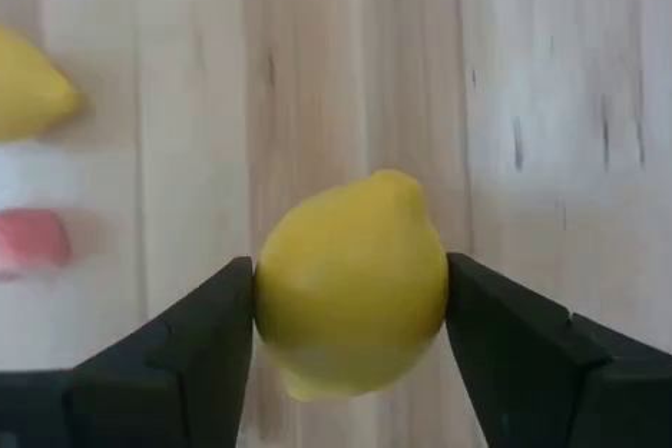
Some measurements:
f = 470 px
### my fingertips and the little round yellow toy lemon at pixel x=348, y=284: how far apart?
About 0.8 in.

